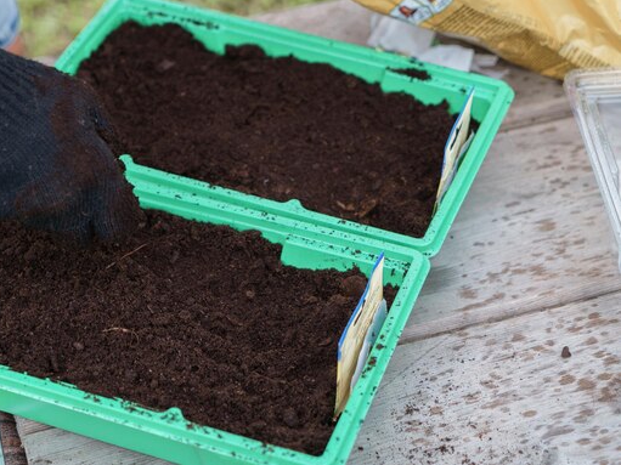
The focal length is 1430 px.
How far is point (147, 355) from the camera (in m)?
0.939
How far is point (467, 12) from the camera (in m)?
1.101
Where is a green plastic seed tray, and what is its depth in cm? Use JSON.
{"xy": [322, 54], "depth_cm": 117.2}
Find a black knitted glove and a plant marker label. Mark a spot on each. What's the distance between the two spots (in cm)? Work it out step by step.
Black knitted glove: pixel (26, 146), depth ≈ 90.6 cm
Plant marker label: pixel (359, 336), depth ≈ 89.2 cm
Offset across the image ≈ 24.1 cm
Depth offset = 90.6 − 89.2 = 1.4 cm
Distance = √(offset across the image² + depth offset²) = √(24.1² + 1.4²) = 24.1 cm
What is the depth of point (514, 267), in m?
1.015
